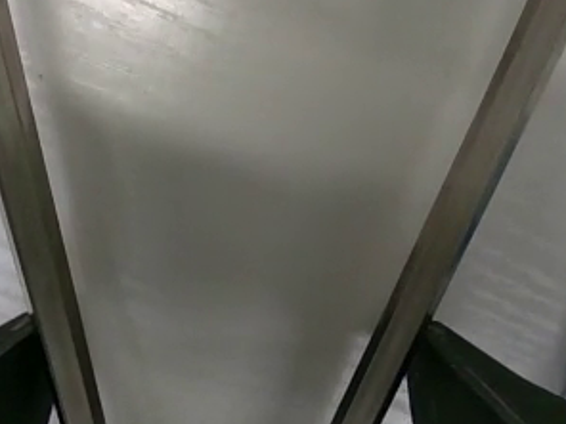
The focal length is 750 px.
What's the as-the-crow-flies distance from the surface at (370, 337) to the surface at (467, 127), in meters? 0.045 m
Can you measure the surface at (289, 96) to the surface at (301, 8), in meters? 0.015 m
What is the direct line distance between the surface at (104, 352) and the surface at (385, 287), in meters? 0.058 m
Work out how far the surface at (385, 287) is from the camera's viewpoint. Give it in meters. 0.147 m
